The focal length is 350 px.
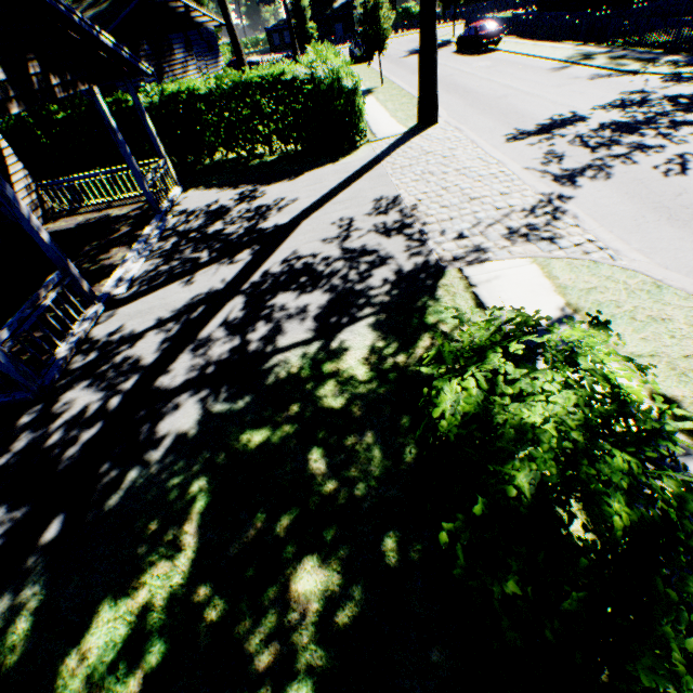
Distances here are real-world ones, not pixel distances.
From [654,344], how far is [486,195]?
5780 millimetres

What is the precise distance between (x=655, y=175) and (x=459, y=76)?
17980 mm

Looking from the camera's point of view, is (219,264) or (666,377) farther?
(219,264)

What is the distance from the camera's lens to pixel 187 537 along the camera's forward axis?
4059 millimetres

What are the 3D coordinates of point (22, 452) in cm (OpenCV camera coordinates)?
(-501, 163, 536)

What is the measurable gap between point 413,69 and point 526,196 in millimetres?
24156

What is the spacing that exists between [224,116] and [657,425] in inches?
646

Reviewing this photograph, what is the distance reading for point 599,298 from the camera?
18.7ft

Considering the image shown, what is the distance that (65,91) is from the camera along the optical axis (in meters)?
8.04

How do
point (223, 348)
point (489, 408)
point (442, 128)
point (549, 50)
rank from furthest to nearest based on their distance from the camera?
point (549, 50) > point (442, 128) > point (223, 348) > point (489, 408)

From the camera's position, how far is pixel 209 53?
78.7 ft

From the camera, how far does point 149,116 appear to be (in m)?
14.2

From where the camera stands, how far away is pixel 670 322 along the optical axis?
202 inches

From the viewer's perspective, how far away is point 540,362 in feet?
16.3

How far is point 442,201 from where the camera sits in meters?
9.26

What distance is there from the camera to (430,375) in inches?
206

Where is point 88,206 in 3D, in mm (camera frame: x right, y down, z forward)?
(-10015, -5438, 13438)

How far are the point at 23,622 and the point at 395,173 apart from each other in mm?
12535

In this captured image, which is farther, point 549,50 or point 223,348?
point 549,50

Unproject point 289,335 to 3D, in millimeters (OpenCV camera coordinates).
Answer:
(-1047, -209, 6379)

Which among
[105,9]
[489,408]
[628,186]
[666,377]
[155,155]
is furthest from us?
[105,9]

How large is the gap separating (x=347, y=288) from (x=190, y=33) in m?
26.4

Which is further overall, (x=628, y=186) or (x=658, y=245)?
(x=628, y=186)
